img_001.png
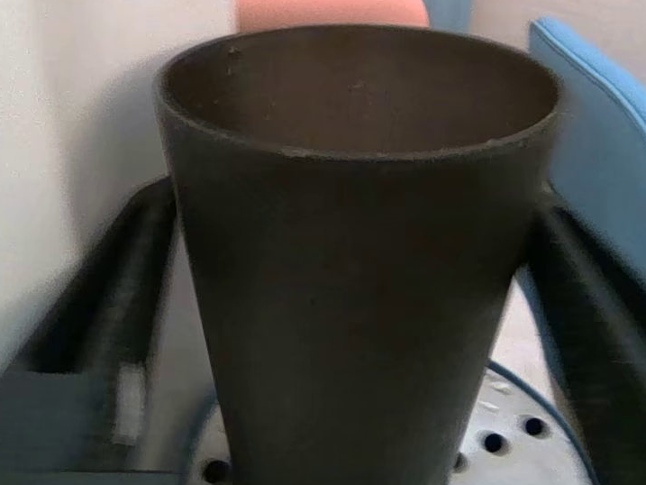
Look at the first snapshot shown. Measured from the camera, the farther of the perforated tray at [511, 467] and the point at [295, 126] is the perforated tray at [511, 467].
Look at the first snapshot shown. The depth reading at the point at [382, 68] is 12.3 centimetres.
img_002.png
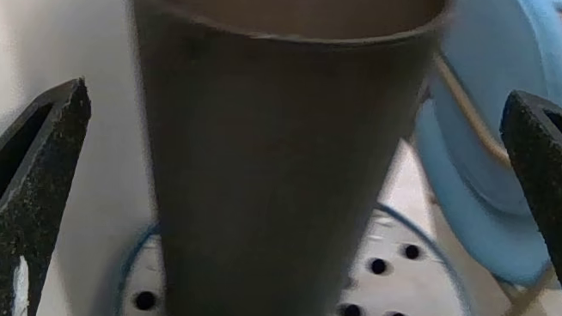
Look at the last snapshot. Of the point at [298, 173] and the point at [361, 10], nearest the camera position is the point at [298, 173].
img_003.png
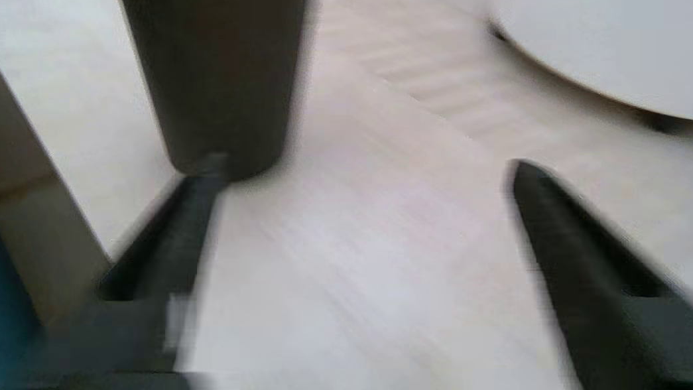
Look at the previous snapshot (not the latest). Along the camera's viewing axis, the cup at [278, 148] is 13.0 centimetres out.
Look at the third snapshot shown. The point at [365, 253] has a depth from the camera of 18.9 centimetres.
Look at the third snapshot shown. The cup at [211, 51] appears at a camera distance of 16.5 centimetres.
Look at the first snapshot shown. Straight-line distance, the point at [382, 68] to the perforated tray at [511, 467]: 13.3 centimetres.
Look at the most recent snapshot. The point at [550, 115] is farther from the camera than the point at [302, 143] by 5.5 centimetres.
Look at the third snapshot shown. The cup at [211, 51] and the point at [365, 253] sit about 10.5 centimetres from each other.
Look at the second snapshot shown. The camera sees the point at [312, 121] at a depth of 12.5 centimetres.
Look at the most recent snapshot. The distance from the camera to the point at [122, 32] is 31.4 centimetres.
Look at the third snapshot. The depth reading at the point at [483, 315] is 17.6 centimetres.
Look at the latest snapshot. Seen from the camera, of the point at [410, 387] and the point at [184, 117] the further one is the point at [184, 117].
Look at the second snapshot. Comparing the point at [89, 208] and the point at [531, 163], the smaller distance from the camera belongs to the point at [531, 163].
